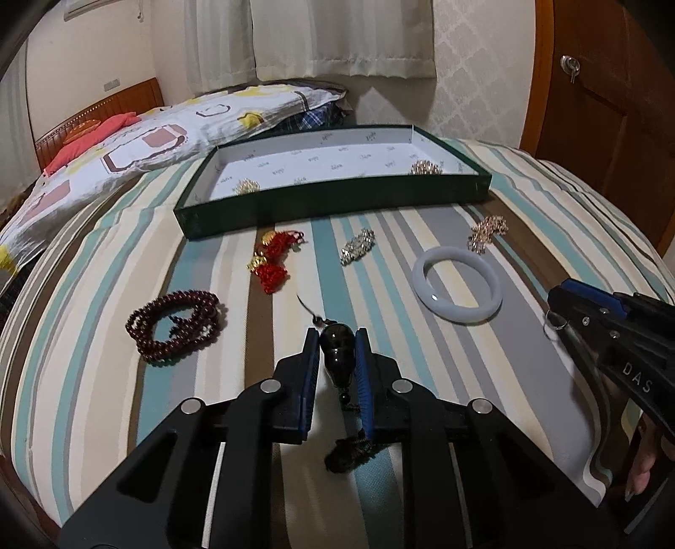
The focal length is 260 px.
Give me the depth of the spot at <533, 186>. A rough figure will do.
~12 in

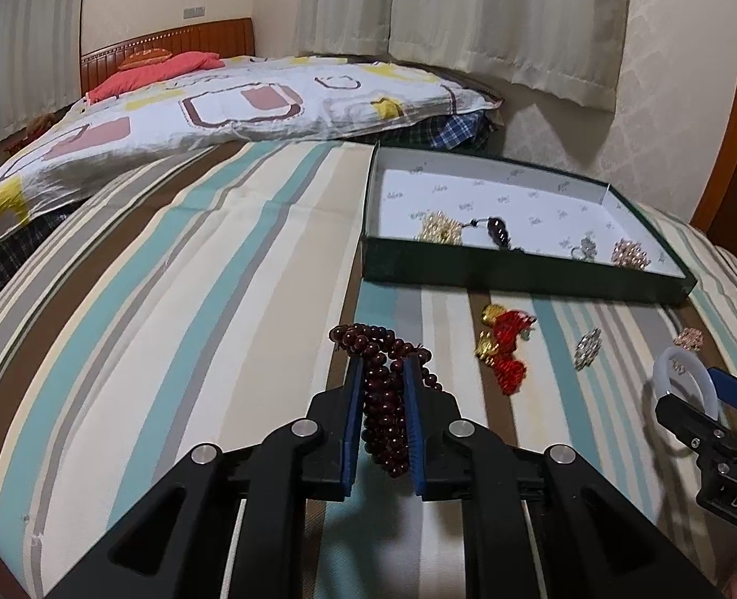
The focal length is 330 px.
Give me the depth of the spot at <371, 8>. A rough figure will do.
~36 in

